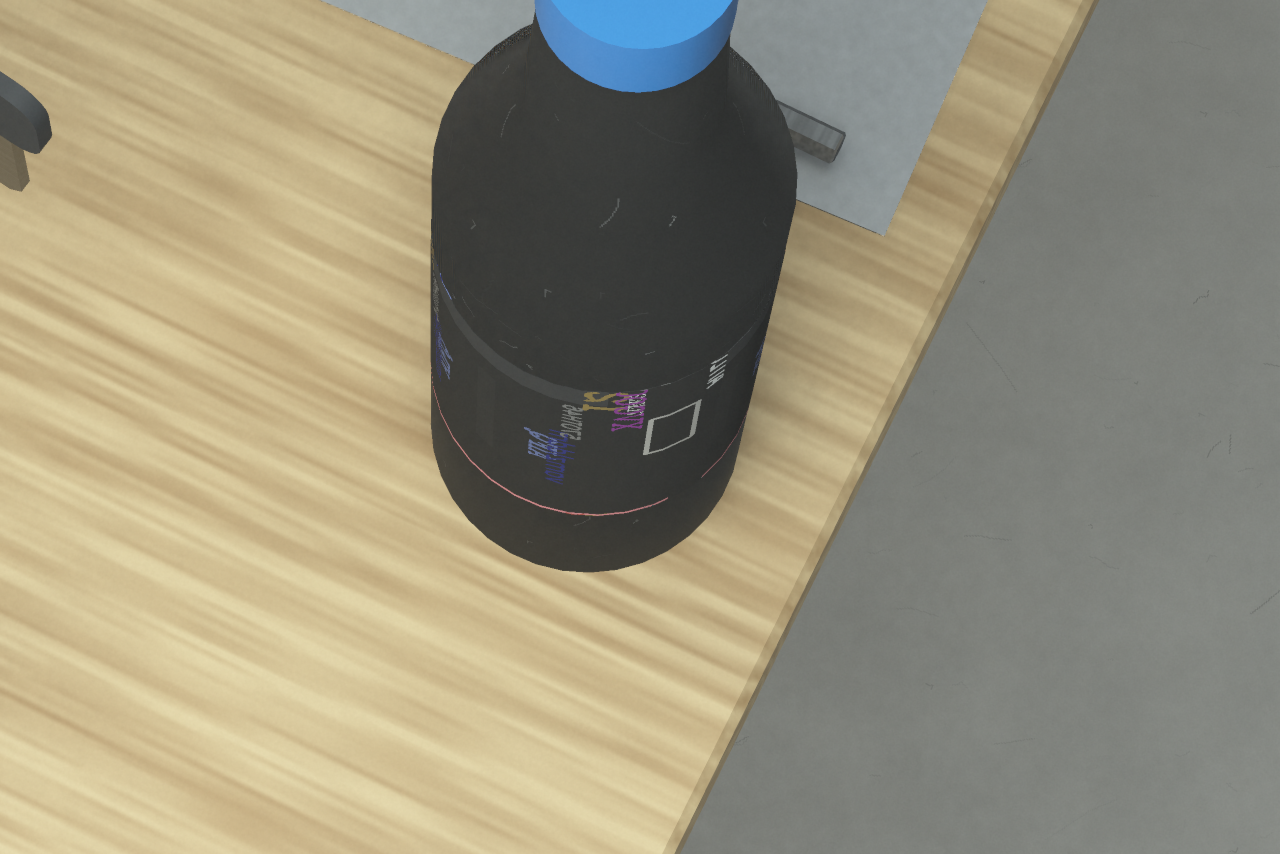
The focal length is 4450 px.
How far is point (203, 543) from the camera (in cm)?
85.1
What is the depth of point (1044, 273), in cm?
168.8
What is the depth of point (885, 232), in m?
0.875
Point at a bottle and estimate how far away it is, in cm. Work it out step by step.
Location: (603, 276)
Edge pixels: (431, 284), (776, 287)
Apparent size = √((776 − 431)² + (287 − 284)²) = 345 px
Physical size ≈ 6.0 cm
Depth = focal length × physical size / apparent size = 4450 × 6.0 / 345 = 77.4 cm
